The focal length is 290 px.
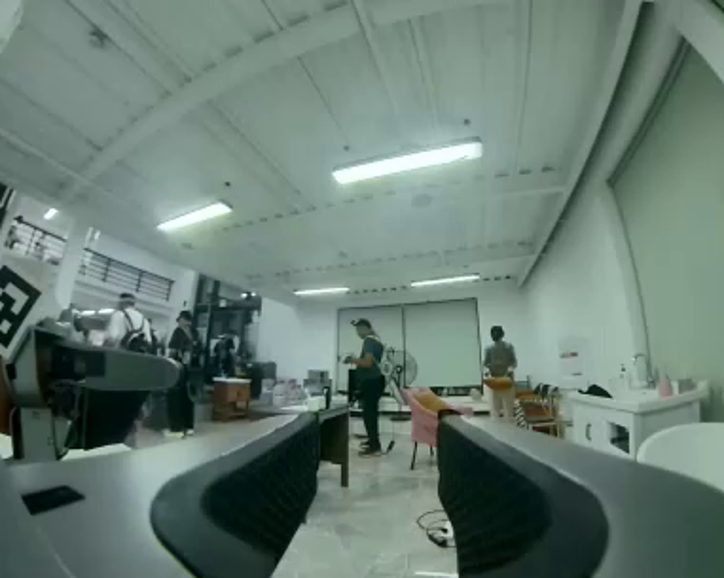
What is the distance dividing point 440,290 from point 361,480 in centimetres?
431.2

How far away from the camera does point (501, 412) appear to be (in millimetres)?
3818

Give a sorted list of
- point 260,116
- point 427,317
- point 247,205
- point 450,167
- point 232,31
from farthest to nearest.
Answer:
point 427,317 > point 247,205 > point 450,167 > point 260,116 > point 232,31

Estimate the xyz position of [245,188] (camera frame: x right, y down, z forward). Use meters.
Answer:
(-1.323, -1.114, 2.996)

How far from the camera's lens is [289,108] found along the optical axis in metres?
1.95

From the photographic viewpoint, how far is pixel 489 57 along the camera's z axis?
1.45 metres

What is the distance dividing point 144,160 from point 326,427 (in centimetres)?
324.0

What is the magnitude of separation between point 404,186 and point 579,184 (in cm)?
192.6

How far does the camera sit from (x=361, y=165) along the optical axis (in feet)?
7.05

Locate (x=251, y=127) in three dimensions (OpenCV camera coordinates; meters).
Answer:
(-0.950, -1.340, 2.124)

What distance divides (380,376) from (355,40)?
3.41 meters

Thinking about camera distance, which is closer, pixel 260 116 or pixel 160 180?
pixel 260 116

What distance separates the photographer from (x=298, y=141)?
2.29 metres

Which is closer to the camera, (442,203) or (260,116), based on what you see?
(260,116)

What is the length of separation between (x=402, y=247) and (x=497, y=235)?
147.7 centimetres

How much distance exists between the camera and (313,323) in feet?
22.15

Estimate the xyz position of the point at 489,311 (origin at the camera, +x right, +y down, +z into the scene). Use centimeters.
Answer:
(267.5, 50.3, 566.7)

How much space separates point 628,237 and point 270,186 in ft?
11.64

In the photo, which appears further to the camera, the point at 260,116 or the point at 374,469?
the point at 374,469

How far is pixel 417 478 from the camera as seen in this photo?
2.50 meters

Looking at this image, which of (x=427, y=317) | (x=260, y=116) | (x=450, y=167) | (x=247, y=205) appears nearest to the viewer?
(x=260, y=116)

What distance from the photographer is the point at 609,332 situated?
209.7 centimetres

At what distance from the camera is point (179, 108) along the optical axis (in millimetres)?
1713
